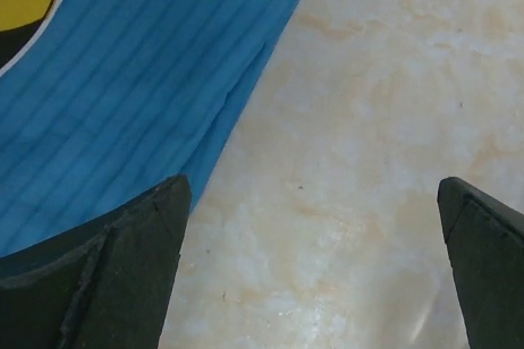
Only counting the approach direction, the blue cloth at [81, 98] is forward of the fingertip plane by 98 millimeters.
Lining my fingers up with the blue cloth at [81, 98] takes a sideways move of 137 millimeters to the left.
